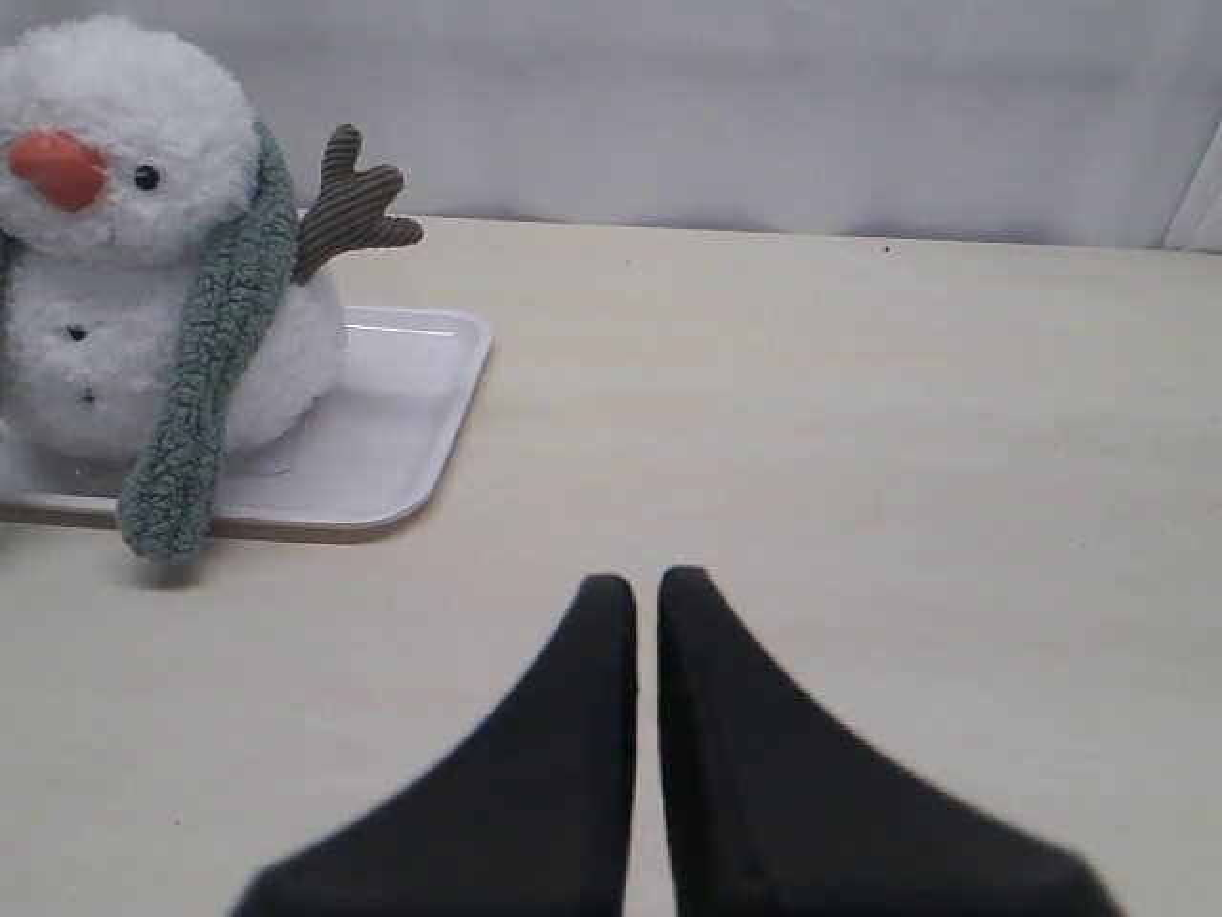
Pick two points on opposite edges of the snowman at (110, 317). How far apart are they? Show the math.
True span ≈ 17.7 cm
Edges: (37, 446), (242, 90)
Span in pixels = √((242 − 37)² + (446 − 90)²) = 411 px
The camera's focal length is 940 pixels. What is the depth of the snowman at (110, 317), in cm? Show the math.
Distance from the camera = focal length × true span ÷ span in pixels = 940 × 17.7 ÷ 411 = 40.5 cm
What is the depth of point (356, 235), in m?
0.420
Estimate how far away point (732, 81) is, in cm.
64.8
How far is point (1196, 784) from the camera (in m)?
0.322
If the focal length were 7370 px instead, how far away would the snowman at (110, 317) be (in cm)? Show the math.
Distance from the camera = focal length × true span ÷ span in pixels = 7370 × 17.7 ÷ 411 = 317.4 cm
